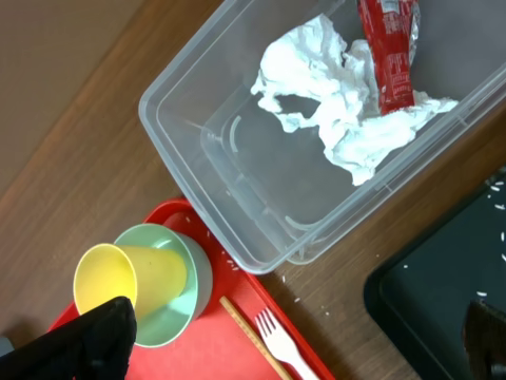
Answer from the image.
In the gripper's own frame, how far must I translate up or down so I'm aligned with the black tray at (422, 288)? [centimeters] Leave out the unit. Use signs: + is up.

-13.0

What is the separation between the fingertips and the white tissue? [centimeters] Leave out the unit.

23.2

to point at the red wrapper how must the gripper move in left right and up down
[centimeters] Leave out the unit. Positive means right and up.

8.4, 8.5

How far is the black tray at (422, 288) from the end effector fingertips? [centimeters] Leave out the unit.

23.3

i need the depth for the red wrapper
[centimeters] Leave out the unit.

29.7

